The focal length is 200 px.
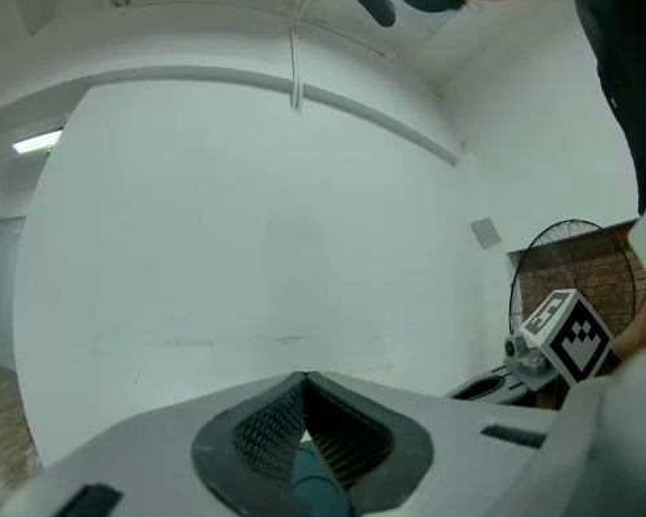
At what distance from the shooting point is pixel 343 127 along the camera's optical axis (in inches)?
35.74

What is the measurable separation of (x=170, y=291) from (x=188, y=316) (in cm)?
9.1

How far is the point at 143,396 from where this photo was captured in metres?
0.35

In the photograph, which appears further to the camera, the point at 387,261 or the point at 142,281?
the point at 387,261

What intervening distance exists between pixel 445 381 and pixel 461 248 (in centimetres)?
76.5

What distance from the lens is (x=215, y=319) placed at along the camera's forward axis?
0.50m

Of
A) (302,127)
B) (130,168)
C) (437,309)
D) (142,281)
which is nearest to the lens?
(142,281)

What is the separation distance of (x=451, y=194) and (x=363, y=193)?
0.78 meters

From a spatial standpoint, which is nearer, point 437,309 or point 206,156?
point 206,156

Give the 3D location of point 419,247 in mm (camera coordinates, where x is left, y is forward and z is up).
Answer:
(-466, 924, 58)

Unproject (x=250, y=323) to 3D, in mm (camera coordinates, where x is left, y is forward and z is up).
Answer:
(214, 540, -192)

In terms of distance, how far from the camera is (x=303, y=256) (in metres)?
0.66

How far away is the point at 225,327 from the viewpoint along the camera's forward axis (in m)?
0.51

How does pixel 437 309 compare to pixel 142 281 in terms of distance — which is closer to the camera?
pixel 142 281

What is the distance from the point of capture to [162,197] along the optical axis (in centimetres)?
50.6

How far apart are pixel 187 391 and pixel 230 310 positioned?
10.91 inches

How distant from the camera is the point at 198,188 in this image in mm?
564

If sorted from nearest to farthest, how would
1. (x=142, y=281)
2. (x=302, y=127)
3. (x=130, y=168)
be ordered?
(x=142, y=281) < (x=130, y=168) < (x=302, y=127)

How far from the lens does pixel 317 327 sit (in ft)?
2.04

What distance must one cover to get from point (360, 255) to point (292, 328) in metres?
0.38

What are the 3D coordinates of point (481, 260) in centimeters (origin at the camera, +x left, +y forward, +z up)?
(-110.4, 121.3, 0.6)

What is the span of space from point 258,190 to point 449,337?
1119mm

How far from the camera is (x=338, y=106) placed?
0.94 m
